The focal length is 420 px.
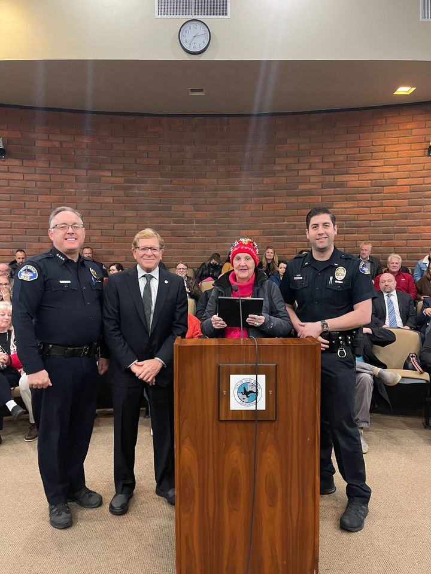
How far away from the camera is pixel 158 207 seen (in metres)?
7.17

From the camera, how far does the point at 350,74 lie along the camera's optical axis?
220 inches

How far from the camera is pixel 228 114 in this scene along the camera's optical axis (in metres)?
7.06

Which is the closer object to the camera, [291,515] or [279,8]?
[291,515]

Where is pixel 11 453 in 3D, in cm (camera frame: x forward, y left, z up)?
(319, 156, -127)

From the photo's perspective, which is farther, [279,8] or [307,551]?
[279,8]

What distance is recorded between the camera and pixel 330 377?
217 centimetres

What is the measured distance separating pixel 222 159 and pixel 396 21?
309cm

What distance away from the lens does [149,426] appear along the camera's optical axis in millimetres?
3641

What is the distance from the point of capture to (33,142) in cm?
687

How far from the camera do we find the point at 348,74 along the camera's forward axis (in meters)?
5.60

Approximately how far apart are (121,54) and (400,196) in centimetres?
472

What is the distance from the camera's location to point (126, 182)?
23.3 feet

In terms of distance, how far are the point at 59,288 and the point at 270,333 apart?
1.13 m

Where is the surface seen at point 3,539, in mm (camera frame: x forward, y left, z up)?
(2107, 1066, -1271)

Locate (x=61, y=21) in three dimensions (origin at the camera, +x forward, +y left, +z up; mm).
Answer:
(5074, 1869, 3227)

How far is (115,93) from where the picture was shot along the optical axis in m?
6.21

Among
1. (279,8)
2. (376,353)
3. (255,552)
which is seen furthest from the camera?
(279,8)

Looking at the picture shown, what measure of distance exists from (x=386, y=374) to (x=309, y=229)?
1.85 m

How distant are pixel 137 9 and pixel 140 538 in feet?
18.2

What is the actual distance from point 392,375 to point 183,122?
17.9 ft

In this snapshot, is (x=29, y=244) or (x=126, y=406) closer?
(x=126, y=406)

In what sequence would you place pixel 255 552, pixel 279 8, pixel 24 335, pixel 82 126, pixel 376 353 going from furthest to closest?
1. pixel 82 126
2. pixel 279 8
3. pixel 376 353
4. pixel 24 335
5. pixel 255 552
